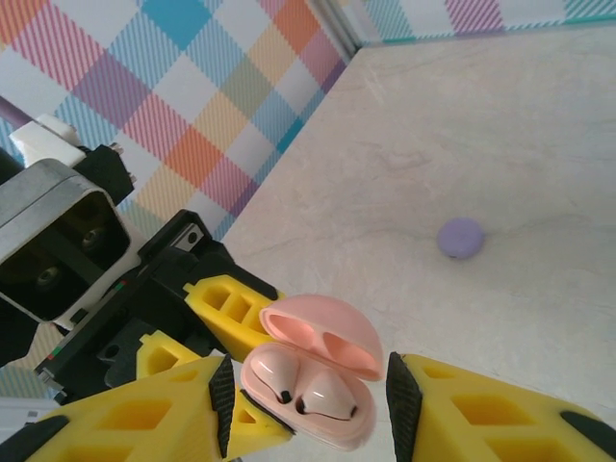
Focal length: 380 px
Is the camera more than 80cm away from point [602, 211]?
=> No
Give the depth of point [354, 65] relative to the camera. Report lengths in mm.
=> 784mm
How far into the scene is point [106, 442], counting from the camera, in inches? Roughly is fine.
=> 2in
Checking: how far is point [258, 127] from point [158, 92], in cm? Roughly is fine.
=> 21cm
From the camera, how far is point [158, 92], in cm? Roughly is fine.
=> 65cm
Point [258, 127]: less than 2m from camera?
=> Yes
